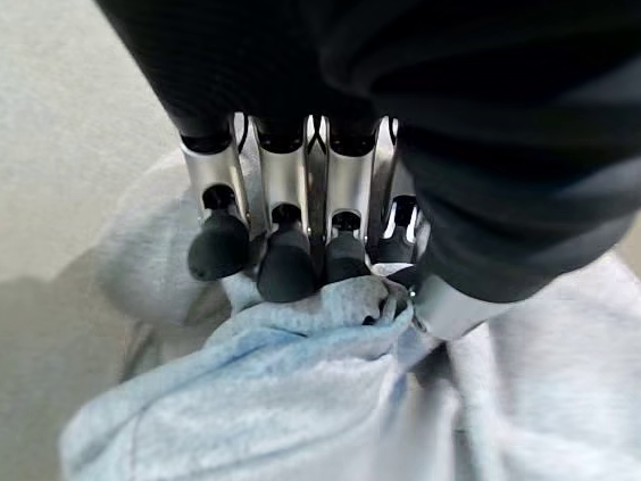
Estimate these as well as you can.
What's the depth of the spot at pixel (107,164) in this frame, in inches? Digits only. 5.3
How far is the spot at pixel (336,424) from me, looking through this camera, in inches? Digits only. 3.4
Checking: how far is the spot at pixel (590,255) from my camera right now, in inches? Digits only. 2.6
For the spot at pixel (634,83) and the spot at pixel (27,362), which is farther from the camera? spot at pixel (27,362)
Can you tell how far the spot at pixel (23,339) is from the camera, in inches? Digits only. 4.6
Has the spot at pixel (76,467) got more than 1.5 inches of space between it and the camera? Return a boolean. True
